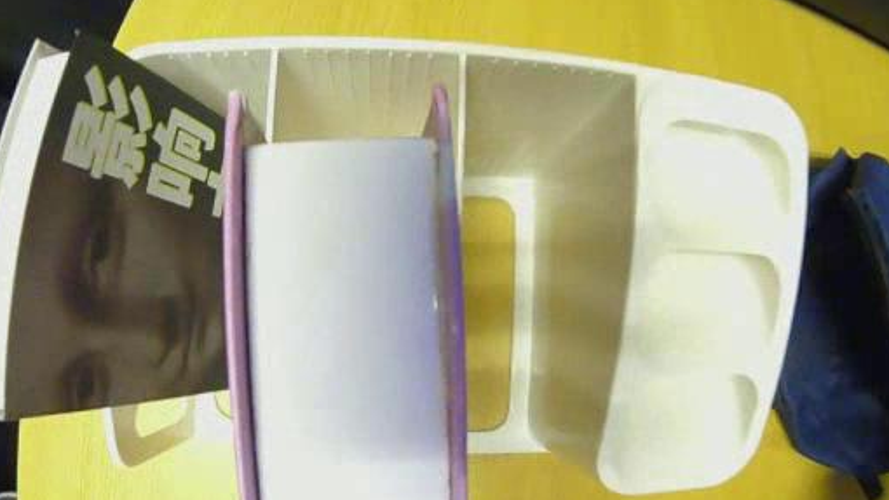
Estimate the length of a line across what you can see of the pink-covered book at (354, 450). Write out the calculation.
True span ~ 4.2 cm
Edge pixels: (237, 455), (466, 447)
Span in pixels = sqrt((466 - 237)**2 + (455 - 447)**2) = 229 px
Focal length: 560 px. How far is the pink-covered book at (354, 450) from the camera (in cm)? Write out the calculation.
Distance = focal length * true span / span in pixels = 560 * 4.2 / 229 = 10.3 cm
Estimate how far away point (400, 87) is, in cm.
26.6
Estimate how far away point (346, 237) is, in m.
0.10
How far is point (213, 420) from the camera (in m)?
0.40
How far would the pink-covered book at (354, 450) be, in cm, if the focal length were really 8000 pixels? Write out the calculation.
Distance = focal length * true span / span in pixels = 8000 * 4.2 / 229 = 146.7 cm
